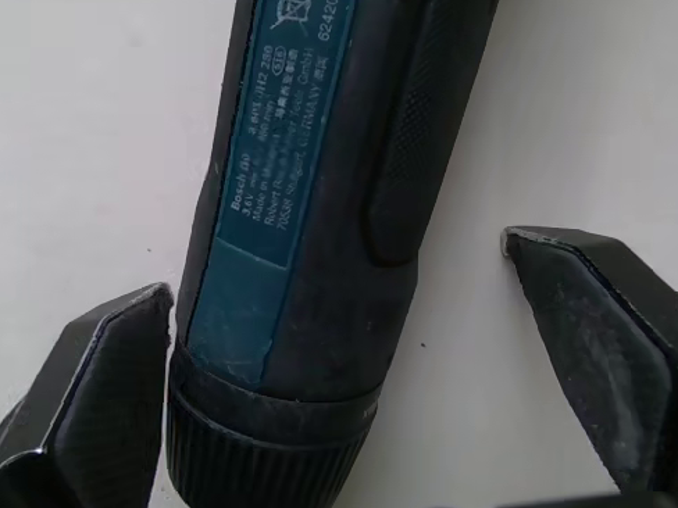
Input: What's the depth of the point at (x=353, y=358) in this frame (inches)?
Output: 3.3 in.
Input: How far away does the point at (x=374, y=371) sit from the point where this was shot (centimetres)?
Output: 8.9 cm.
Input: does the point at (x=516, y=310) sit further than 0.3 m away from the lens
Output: No.
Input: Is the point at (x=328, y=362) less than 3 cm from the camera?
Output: No.
